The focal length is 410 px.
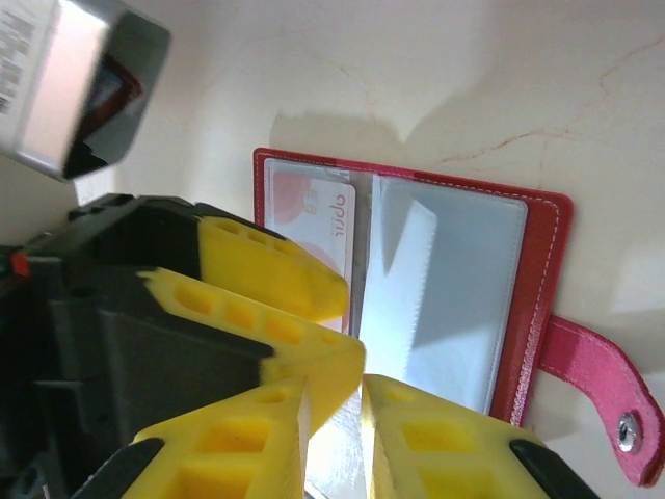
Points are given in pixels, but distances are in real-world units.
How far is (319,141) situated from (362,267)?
0.063 m

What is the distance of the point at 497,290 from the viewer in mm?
139

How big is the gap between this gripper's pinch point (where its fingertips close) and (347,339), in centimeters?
2.2

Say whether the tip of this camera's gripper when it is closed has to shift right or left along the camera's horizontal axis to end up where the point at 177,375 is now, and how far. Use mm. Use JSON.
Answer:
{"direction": "left", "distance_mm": 35}

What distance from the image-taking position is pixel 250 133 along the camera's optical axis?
0.752ft

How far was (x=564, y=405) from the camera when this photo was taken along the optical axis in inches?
5.49

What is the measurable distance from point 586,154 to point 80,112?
136 millimetres

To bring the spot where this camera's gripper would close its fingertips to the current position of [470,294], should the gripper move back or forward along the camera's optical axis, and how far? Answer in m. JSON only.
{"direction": "forward", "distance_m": 0.051}

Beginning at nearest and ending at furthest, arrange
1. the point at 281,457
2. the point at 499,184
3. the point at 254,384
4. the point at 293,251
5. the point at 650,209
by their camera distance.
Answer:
the point at 281,457, the point at 254,384, the point at 650,209, the point at 499,184, the point at 293,251

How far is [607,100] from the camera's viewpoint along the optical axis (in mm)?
113

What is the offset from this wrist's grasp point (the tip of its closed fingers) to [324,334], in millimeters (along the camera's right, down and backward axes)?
(-3, -11, -18)

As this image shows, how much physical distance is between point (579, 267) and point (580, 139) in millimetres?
39

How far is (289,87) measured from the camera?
20.0 centimetres

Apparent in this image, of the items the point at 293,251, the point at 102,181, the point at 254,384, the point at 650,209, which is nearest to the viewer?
the point at 254,384

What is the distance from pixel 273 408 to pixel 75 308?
0.049 metres

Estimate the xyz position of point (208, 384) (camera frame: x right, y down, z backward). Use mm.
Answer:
(-27, 30, -90)

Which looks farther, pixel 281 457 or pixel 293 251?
pixel 293 251

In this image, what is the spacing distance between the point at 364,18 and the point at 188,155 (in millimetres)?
167

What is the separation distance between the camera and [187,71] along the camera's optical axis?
26.1 cm

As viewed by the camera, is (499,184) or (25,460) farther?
(499,184)

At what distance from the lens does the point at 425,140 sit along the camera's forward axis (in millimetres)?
156

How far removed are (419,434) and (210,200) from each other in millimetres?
235

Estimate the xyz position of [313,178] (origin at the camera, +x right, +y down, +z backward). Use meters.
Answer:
(-0.008, -0.035, -0.201)

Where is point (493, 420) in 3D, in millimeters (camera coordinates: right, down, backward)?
(28, 29, -69)

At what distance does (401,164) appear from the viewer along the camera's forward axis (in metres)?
0.165

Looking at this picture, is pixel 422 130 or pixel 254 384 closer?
pixel 254 384

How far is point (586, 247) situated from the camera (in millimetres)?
125
